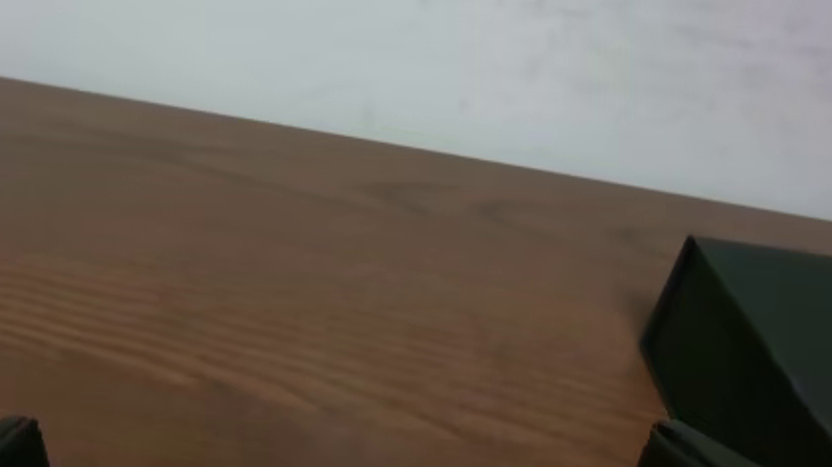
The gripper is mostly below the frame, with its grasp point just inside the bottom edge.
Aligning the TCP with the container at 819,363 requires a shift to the right.
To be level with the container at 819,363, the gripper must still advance 6.0 inches.
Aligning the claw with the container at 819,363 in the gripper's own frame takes 8.2 inches to the right and 4.0 inches down.
